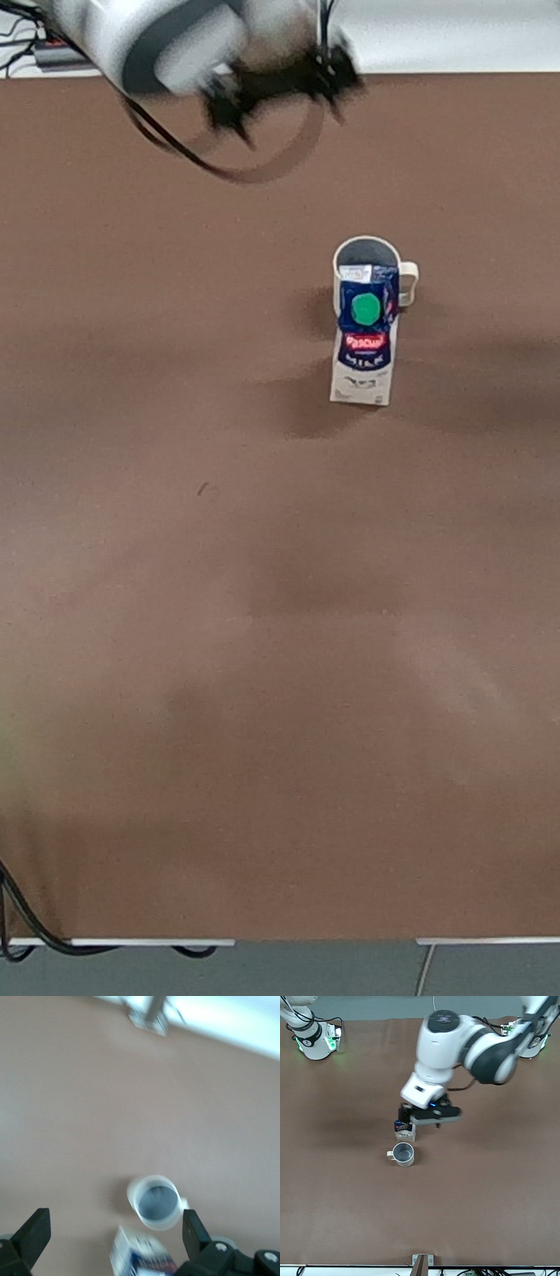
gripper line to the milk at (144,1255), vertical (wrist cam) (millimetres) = down 150
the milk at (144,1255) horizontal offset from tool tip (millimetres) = right 33
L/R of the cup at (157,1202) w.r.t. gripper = right
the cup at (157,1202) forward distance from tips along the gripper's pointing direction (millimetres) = 260
